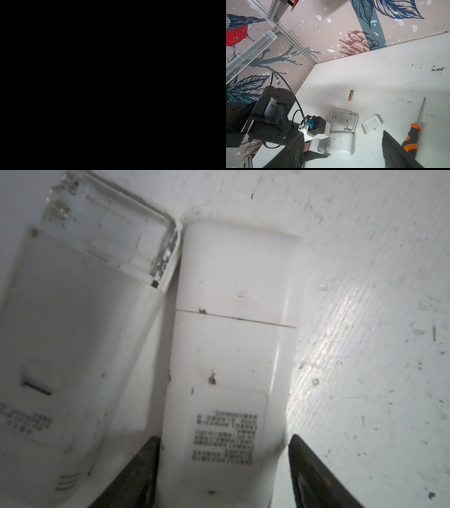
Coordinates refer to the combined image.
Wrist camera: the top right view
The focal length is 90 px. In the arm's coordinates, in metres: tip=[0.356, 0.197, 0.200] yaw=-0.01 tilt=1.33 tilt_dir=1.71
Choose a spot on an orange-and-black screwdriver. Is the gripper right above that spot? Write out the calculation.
Orange-and-black screwdriver: pixel (412, 138)
Spot straight below the gripper: (388, 165)
Gap right in the image ≈ 0.065 m
Gap up in the image ≈ 0.032 m
Image right, in the arm's axes = (cos(yaw), sin(yaw)) = (cos(-0.01), sin(-0.01)) = (1.000, -0.010)
Image up, in the arm's axes = (-sin(yaw), cos(yaw)) = (0.010, 1.000)
Move = gap right × image right + gap up × image up = 0.065 × (1.000, -0.010) + 0.032 × (0.010, 1.000) = (0.065, 0.031) m
Goal = tip + move = (0.356, 0.197) + (0.065, 0.031) = (0.421, 0.228) m
Distance to move = √(0.065² + 0.031²) = 0.072 m
Lined up (within 0.02 m)? 0.072 ≥ 0.02, so no
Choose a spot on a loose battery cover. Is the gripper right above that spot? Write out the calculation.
Loose battery cover: pixel (372, 123)
Spot straight below the gripper: (388, 165)
Gap right in the image ≈ -0.013 m
Gap up in the image ≈ 0.088 m
Image right, in the arm's axes = (cos(yaw), sin(yaw)) = (cos(-0.01), sin(-0.01)) = (1.000, -0.010)
Image up, in the arm's axes = (-sin(yaw), cos(yaw)) = (0.010, 1.000)
Move = gap right × image right + gap up × image up = -0.013 × (1.000, -0.010) + 0.088 × (0.010, 1.000) = (-0.012, 0.088) m
Goal = tip + move = (0.356, 0.197) + (-0.012, 0.088) = (0.344, 0.285) m
Distance to move = √((-0.012)² + 0.088²) = 0.089 m
Lined up (within 0.02 m)? 0.089 ≥ 0.02, so no
